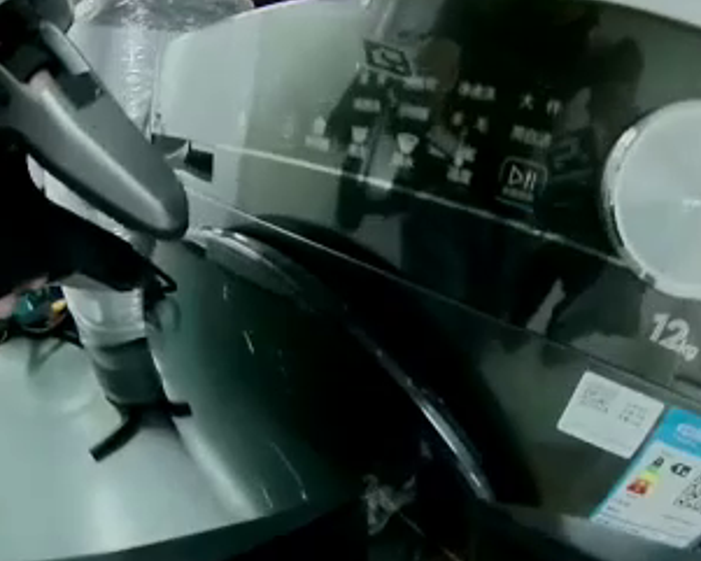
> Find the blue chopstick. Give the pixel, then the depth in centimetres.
blue chopstick not found
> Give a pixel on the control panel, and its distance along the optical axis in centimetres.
609,219, 9 cm
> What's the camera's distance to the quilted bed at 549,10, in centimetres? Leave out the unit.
not in frame
